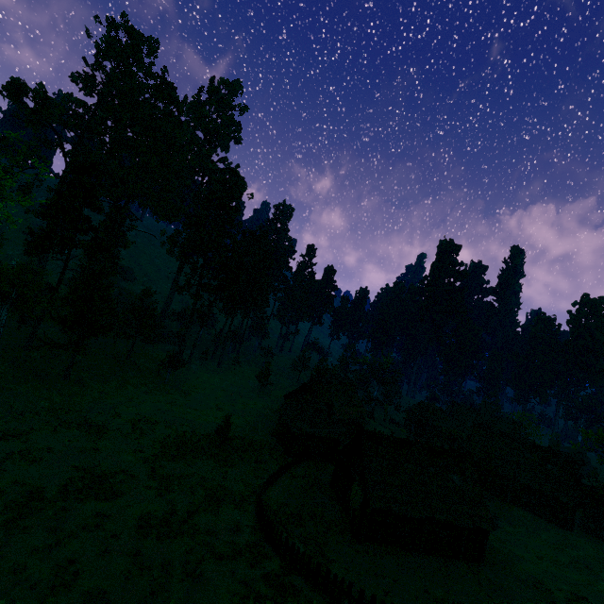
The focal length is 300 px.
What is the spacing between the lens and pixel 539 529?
114 ft

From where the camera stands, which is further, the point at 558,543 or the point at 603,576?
the point at 558,543

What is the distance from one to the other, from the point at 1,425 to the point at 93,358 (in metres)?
17.8

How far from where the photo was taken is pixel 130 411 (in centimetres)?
3406

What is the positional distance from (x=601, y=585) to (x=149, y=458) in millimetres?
39947

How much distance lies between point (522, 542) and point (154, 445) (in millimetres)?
39647

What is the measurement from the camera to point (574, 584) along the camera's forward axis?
83.6ft

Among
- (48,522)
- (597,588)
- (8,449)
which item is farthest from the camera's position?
(597,588)

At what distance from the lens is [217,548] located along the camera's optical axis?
17.7 metres

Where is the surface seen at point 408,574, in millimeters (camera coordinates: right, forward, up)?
(8080, 22984, -20722)

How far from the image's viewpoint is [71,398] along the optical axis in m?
32.4

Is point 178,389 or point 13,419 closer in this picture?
point 13,419

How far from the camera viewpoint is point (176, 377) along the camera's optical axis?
4866 centimetres

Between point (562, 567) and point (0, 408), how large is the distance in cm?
5320

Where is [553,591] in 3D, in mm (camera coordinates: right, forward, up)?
(20092, 24125, -23107)

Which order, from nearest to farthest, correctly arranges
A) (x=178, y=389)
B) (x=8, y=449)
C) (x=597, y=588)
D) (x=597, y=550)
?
(x=8, y=449) < (x=597, y=588) < (x=597, y=550) < (x=178, y=389)

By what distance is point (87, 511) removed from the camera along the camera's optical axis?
740 inches

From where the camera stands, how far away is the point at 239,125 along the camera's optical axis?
69.1 m

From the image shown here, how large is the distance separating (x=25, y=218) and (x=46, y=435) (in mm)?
81418

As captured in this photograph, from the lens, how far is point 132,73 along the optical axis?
170 ft

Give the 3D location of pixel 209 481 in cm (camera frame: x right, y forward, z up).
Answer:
(-784, 2548, -1517)

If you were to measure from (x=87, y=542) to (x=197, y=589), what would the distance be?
6940 mm
